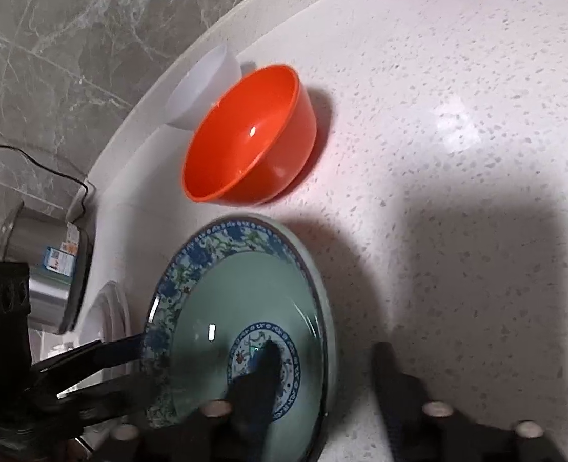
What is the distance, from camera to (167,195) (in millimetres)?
367

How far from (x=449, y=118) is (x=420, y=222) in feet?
0.226

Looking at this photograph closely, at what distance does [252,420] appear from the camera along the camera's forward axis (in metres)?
0.071

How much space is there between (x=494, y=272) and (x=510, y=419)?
0.213ft

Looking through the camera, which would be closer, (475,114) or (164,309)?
(475,114)

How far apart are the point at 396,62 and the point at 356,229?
5.40 inches

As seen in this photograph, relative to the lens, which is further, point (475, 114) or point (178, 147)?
point (178, 147)

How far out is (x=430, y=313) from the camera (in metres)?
0.126

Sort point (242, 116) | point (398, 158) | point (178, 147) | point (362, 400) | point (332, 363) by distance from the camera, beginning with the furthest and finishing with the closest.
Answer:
point (178, 147), point (242, 116), point (398, 158), point (362, 400), point (332, 363)

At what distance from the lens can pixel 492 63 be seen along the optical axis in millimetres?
146

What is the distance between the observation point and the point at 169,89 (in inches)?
18.09

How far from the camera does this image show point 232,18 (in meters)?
0.358

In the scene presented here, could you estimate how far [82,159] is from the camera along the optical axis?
23.30 inches

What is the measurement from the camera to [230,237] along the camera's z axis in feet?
0.541

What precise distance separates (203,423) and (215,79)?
298 millimetres

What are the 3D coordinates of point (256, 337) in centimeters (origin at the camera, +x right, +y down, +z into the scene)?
(-1.6, 5.8, 16.6)

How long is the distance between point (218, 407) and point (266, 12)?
44.5 centimetres

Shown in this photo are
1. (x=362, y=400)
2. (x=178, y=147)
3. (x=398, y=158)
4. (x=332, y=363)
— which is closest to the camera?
(x=332, y=363)

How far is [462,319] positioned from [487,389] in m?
0.034

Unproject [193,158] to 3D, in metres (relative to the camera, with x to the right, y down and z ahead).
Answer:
(-0.071, -0.057, 0.232)

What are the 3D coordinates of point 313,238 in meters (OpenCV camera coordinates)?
(0.018, 0.004, 0.187)

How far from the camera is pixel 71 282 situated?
505 millimetres
